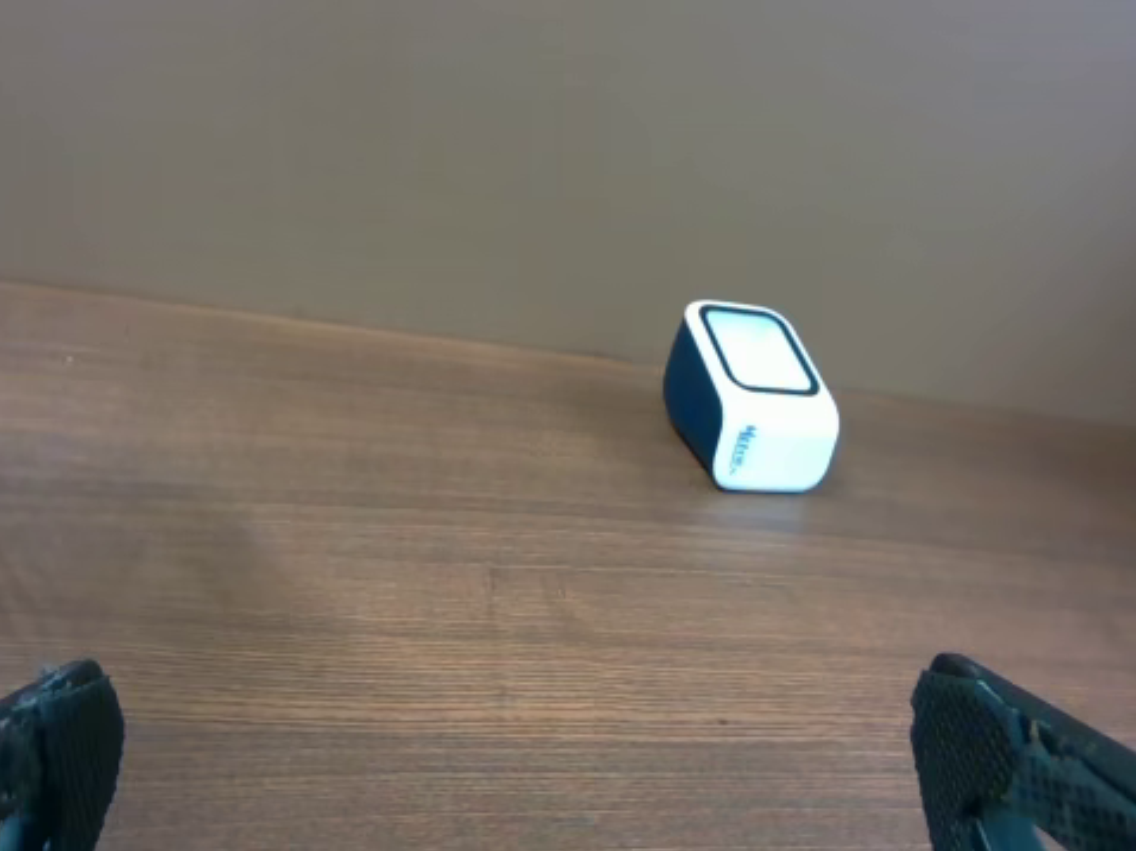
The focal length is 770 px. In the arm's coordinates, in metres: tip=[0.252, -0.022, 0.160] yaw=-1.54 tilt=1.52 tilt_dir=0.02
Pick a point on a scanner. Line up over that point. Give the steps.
Scanner: pixel (752, 395)
Going straight down, the gripper lands: below the image
Error right in the image: about 0.175 m
Error up in the image: about 0.376 m
Image right, in the arm's axes = (cos(yaw), sin(yaw)) = (cos(-1.54), sin(-1.54)) = (0.031, -1.000)
Image up, in the arm's axes = (-sin(yaw), cos(yaw)) = (1.000, 0.031)
Move = error right * image right + error up * image up = 0.175 * (0.031, -1.000) + 0.376 * (1.000, 0.031) = (0.381, -0.163) m
Goal = tip + move = (0.252, -0.022) + (0.381, -0.163) = (0.633, -0.185) m
Distance to move = sqrt(0.381^2 + (-0.163)^2) = 0.414 m
Already lined up (within 0.02 m)? 0.414 >= 0.02, so no
